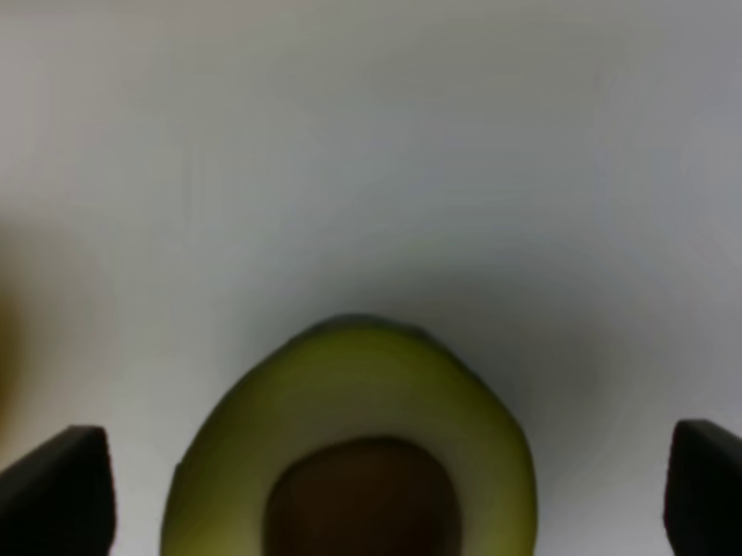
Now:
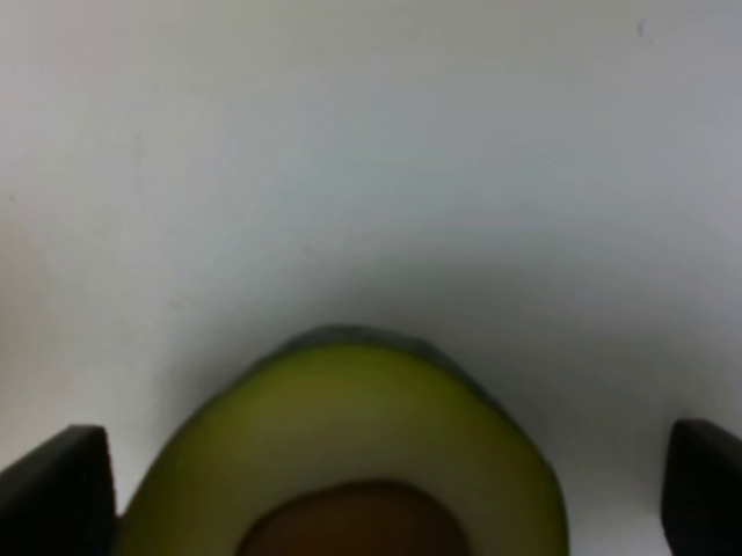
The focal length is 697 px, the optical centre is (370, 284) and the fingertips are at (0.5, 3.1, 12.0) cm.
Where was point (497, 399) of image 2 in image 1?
[477, 372]
